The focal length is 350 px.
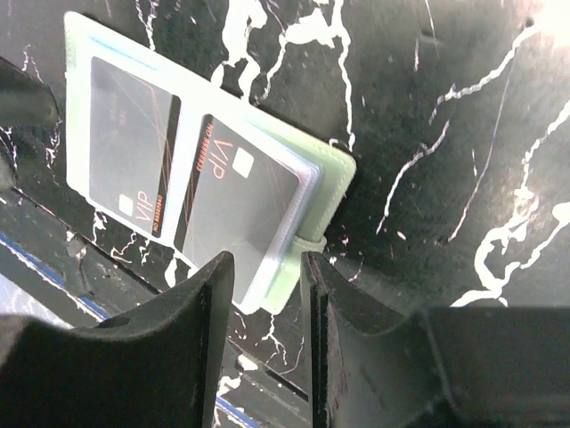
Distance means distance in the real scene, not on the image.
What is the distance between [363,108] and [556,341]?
0.379 feet

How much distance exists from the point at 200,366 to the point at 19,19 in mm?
215

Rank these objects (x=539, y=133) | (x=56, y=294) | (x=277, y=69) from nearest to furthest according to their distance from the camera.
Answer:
(x=539, y=133), (x=277, y=69), (x=56, y=294)

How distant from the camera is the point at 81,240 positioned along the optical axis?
260 millimetres

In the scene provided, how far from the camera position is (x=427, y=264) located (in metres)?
0.152

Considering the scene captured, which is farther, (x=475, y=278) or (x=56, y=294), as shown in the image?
(x=56, y=294)

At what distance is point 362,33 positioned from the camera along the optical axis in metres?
0.124

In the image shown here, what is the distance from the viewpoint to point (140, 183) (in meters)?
0.189

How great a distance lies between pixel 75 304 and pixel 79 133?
179 millimetres

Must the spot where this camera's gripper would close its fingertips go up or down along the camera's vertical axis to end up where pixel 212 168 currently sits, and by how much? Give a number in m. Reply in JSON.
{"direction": "up", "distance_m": 0.039}

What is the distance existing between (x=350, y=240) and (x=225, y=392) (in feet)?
0.593

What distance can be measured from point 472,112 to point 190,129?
0.116 meters

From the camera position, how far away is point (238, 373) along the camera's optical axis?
9.85 inches

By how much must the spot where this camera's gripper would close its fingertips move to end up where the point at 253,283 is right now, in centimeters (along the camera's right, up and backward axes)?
(-0.8, -1.7, -2.7)

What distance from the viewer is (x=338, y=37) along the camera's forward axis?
12.8cm

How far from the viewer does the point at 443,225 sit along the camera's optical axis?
142 millimetres

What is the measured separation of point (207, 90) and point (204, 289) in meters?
0.096

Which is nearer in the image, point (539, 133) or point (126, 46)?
point (539, 133)

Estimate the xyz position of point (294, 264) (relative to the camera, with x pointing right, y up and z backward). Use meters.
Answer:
(0.004, -0.023, -0.175)

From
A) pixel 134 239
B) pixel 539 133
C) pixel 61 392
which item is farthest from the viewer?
pixel 134 239

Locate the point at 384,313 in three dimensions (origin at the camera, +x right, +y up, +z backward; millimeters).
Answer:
(22, -22, -80)

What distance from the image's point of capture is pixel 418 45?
0.119 meters

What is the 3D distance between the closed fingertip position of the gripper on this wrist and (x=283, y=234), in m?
0.013

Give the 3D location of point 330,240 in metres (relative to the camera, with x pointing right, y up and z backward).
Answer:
(0.022, -0.011, -0.168)

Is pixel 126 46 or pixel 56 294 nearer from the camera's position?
pixel 126 46

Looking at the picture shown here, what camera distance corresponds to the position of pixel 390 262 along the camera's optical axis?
0.522ft

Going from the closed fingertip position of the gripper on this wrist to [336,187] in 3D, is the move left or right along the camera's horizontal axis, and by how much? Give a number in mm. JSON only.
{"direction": "right", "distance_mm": 30}
